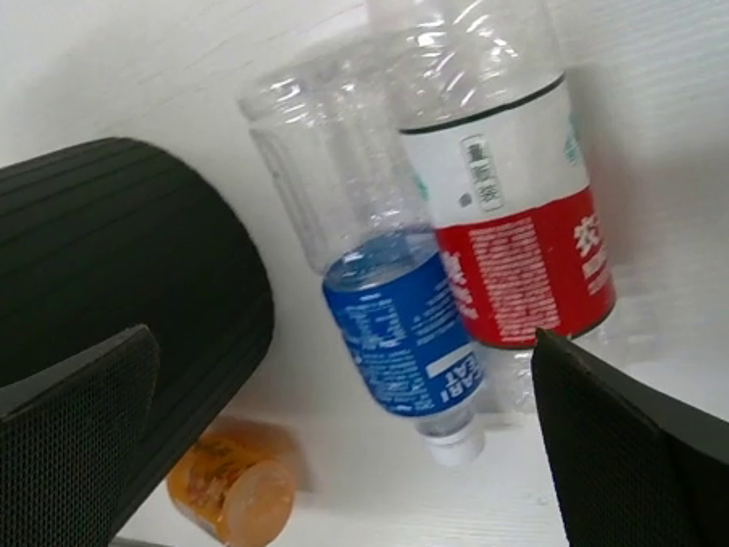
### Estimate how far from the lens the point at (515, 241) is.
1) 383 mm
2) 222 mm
2)

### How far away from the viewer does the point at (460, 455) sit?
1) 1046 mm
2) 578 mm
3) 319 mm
3)

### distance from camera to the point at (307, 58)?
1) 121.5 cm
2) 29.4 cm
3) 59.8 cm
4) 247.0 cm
2)

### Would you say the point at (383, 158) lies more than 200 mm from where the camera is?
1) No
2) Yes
2)

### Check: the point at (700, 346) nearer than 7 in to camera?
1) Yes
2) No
2)

